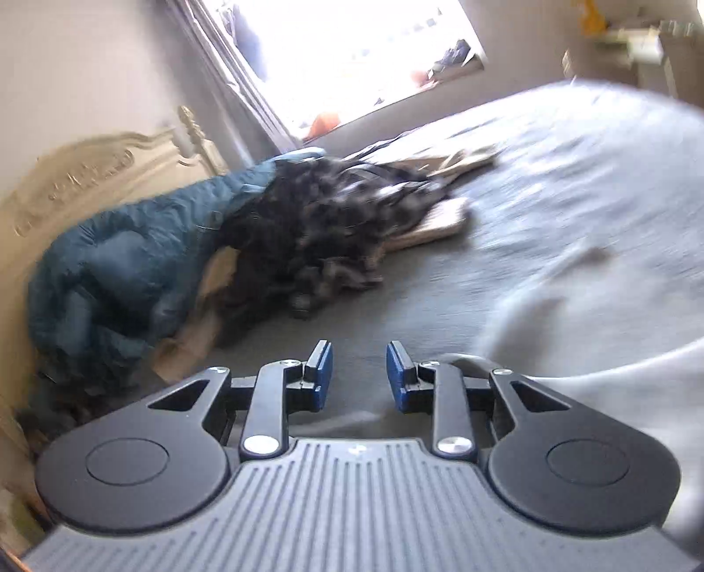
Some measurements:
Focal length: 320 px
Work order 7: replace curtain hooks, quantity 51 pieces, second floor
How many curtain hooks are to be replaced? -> The work order lists 51 pieces.
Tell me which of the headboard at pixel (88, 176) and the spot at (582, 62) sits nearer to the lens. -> The headboard at pixel (88, 176).
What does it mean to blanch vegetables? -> boil briefly, then cool quickly
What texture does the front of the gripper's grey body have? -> It has parallel raised ridges running along it.
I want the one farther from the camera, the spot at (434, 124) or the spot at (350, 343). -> The spot at (434, 124).
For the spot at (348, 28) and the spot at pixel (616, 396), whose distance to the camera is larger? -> The spot at (348, 28).
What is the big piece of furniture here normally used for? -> sleeping on
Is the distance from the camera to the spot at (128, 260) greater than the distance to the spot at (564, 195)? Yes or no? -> Yes.
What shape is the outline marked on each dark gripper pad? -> a rounded oval
